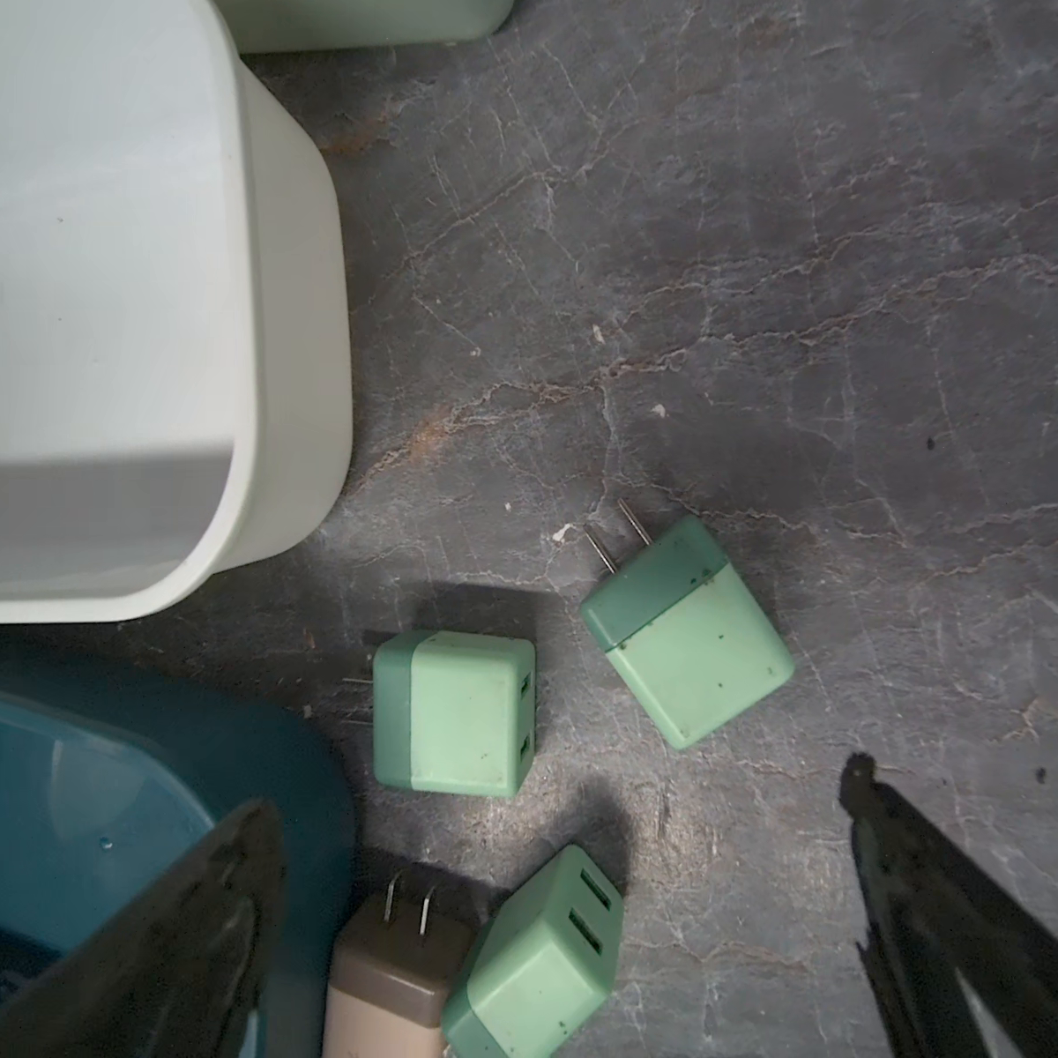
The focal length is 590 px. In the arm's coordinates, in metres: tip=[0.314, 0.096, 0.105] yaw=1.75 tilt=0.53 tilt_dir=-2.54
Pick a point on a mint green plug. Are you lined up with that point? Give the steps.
Mint green plug: at (452, 681)
Going straight down, the gripper lands at: (634, 693)
Offset right in the picture: about -0.051 m
Offset up in the picture: about 0.006 m
Picture right, in the arm's axes = (cos(yaw), sin(yaw)) = (cos(1.75), sin(1.75)) = (-0.178, 0.984)
Picture up, in the arm's axes = (-sin(yaw), cos(yaw)) = (-0.984, -0.178)
Move = offset right * picture right + offset up * picture up = -0.051 * (-0.178, 0.984) + 0.006 * (-0.984, -0.178) = (0.003, -0.051) m
Goal = tip + move = (0.314, 0.096) + (0.003, -0.051) = (0.317, 0.045) m
Distance to move = sqrt(0.003^2 + (-0.051)^2) = 0.051 m
Lined up (within 0.02 m)? 0.051 >= 0.02, so no
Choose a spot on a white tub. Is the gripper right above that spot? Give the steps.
White tub: at (40, 324)
Going straight down, the gripper lands at: (634, 693)
Offset right in the picture: about -0.237 m
Offset up in the picture: about 0.122 m
Picture right, in the arm's axes = (cos(yaw), sin(yaw)) = (cos(1.75), sin(1.75)) = (-0.178, 0.984)
Picture up, in the arm's axes = (-sin(yaw), cos(yaw)) = (-0.984, -0.178)
Move = offset right * picture right + offset up * picture up = -0.237 * (-0.178, 0.984) + 0.122 * (-0.984, -0.178) = (-0.078, -0.255) m
Goal = tip + move = (0.314, 0.096) + (-0.078, -0.255) = (0.236, -0.159) m
Distance to move = sqrt((-0.078)^2 + (-0.255)^2) = 0.267 m
Lined up (within 0.02 m)? 0.267 >= 0.02, so no
